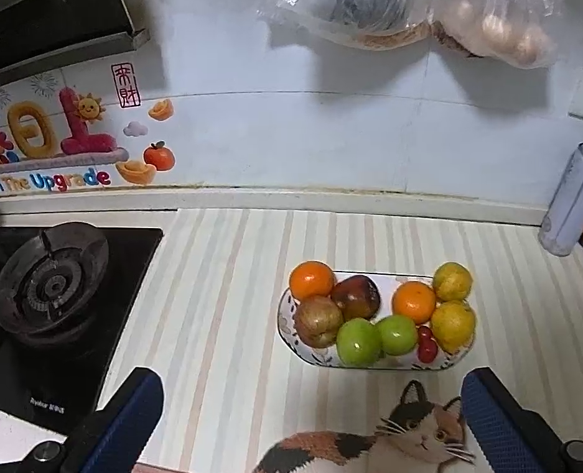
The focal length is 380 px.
**Question:** the camera and the metal can seen at (x=573, y=199) less than 14 inches apart?
**Answer:** No

**Question:** camera to the fruit plate seen at (x=446, y=360) longer than camera to the striped mat seen at (x=214, y=311)?
**Answer:** No

**Question:** Is the spot at pixel (x=466, y=40) in excess of 6 inches from the lens?
**Answer:** Yes

**Question:** Give an estimate of the distance between the printed cat seen at (x=358, y=460) and the spot at pixel (x=287, y=424).
**Answer:** 3.8 inches

**Question:** Which is farther out, the spot at pixel (x=43, y=180) or the dark red apple seen at (x=356, y=296)?
**Answer:** The spot at pixel (x=43, y=180)

**Question:** Along the viewing direction, how far away is the brownish pear-like fruit seen at (x=318, y=322)?
**Answer:** 17.9 inches

